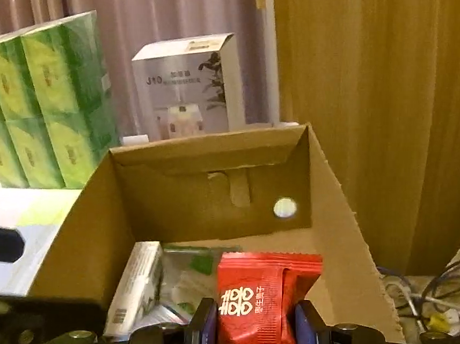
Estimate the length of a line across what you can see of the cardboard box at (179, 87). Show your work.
Physical size ≈ 15.1 cm
Edge pixels: (138, 93), (240, 80)
Size in pixels = sqrt((240 - 138)^2 + (93 - 80)^2) = 103 px
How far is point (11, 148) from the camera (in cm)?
56.8
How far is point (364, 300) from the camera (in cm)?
23.7
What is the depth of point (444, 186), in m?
0.802
